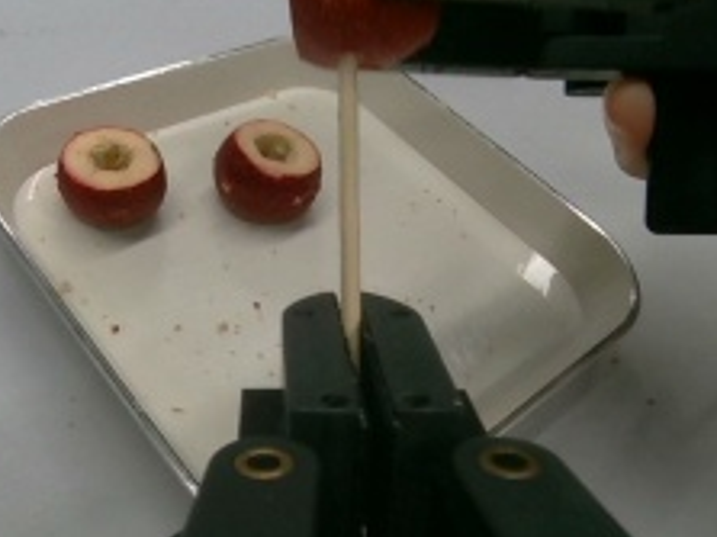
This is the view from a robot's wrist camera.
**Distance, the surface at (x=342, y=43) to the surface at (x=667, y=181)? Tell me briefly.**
3.2 in or so.

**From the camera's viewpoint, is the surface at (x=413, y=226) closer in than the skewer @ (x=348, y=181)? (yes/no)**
no

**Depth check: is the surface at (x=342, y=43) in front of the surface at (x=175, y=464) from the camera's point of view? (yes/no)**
yes

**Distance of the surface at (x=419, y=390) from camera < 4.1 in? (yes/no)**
yes

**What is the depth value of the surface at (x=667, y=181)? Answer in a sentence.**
The camera is 5.7 in from the surface at (x=667, y=181).

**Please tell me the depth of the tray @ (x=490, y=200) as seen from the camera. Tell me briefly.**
Maybe 9.5 in.

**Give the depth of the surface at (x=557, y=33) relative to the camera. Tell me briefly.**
5.4 in from the camera.

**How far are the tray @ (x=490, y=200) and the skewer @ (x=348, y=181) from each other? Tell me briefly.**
Just about 6.2 in.

